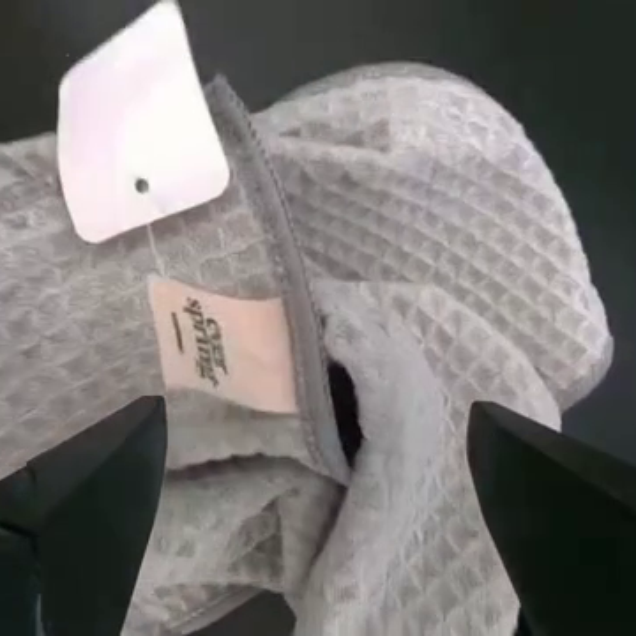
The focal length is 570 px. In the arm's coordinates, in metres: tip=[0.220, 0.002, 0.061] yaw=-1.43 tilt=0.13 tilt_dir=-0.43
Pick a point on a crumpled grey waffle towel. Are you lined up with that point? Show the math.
Crumpled grey waffle towel: at (285, 265)
Where the gripper would land: (317, 402)
Gap right in the image ≈ -0.006 m
Gap up in the image ≈ 0.027 m
Image right, in the arm's axes = (cos(yaw), sin(yaw)) = (cos(-1.43), sin(-1.43)) = (0.140, -0.990)
Image up, in the arm's axes = (-sin(yaw), cos(yaw)) = (0.990, 0.140)
Move = gap right × image right + gap up × image up = -0.006 × (0.140, -0.990) + 0.027 × (0.990, 0.140) = (0.026, 0.010) m
Target = tip + move = (0.220, 0.002) + (0.026, 0.010) = (0.246, 0.012) m
Length of the move = √(0.026² + 0.010²) = 0.028 m
Lined up (within 0.02 m)? 0.028 ≥ 0.02, so no
